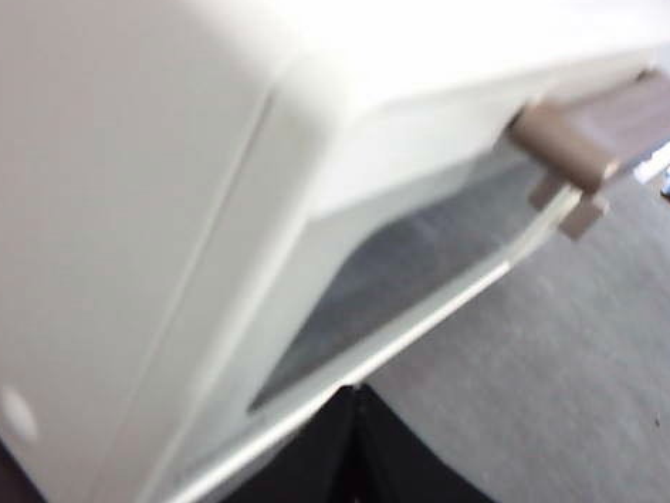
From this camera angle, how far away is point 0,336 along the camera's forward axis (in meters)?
0.188

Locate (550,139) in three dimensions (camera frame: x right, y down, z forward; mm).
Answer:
(53, -27, 159)

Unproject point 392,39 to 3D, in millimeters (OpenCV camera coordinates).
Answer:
(10, -39, 119)

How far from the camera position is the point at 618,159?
158 millimetres

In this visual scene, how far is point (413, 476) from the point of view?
90 mm

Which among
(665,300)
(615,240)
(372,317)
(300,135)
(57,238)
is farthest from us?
(615,240)

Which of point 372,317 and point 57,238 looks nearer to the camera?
point 57,238

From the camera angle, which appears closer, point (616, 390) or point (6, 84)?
point (6, 84)

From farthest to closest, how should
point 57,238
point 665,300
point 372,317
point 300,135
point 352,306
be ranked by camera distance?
point 665,300
point 372,317
point 352,306
point 57,238
point 300,135

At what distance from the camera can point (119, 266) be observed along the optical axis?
0.139 meters

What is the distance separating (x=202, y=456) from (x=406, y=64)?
0.140 m

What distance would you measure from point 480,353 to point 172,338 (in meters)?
0.288

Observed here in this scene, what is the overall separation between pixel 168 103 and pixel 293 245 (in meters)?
0.033

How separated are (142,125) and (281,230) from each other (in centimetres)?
3.3

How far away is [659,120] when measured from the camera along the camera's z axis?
0.203 metres

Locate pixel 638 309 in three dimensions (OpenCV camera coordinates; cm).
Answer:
(24.8, 4.7, 52.1)

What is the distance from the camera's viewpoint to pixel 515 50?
0.147 metres

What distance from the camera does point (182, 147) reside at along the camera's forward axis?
0.379ft

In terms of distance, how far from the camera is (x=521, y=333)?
426 mm

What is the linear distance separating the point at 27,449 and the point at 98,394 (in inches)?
2.32

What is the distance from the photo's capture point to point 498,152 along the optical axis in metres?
0.187

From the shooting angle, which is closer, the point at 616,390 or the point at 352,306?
the point at 352,306

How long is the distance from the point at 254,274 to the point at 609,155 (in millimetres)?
94
